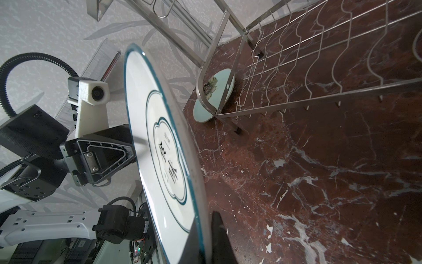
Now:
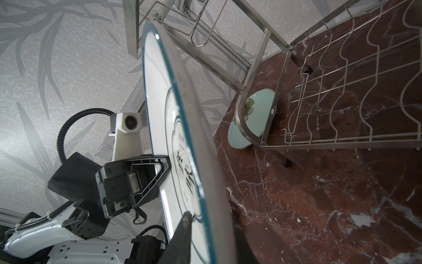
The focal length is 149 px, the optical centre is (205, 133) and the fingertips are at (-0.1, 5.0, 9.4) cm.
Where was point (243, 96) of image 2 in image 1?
[202, 71]
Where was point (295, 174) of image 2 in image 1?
[243, 139]
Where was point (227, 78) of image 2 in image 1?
[193, 56]
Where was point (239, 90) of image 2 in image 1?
[199, 65]
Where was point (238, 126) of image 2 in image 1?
[198, 97]
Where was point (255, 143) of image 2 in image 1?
[213, 113]
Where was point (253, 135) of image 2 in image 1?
[212, 107]
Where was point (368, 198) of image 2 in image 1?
[284, 148]
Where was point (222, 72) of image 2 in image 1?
[188, 50]
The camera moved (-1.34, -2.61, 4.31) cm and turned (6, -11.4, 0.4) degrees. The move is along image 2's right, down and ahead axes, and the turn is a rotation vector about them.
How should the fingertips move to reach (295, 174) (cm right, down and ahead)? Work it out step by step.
Same point in image 1: (243, 139)
Lens distortion: small, but non-square pixels can throw off triangulation
Estimated depth ≈ 28.3 cm
Right of the camera ≈ 17.1 cm
Down from the camera ≈ 7.4 cm
From the fingertips = (right, down, depth) - fingertips = (17.1, 7.4, 28.3) - (-0.1, 5.0, 9.4) = (17.2, 2.4, 18.9) cm
Between the fingers? no
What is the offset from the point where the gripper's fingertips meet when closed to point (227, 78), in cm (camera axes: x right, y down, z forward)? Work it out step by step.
Same point in image 1: (193, 56)
Lens distortion: small
Corrected for the turn = (193, 56) rotated by (-6, 11.4, -0.4) degrees = (222, 75)
Parallax in x = 222 - 227 = -5 px, too small to triangulate
Estimated depth ≈ 26.4 cm
Right of the camera ≈ 3.9 cm
Down from the camera ≈ -9.1 cm
From the fingertips = (right, down, depth) - fingertips = (3.9, -9.1, 26.4) - (-0.1, 5.0, 9.4) = (4.0, -14.1, 17.0) cm
Between the fingers? no
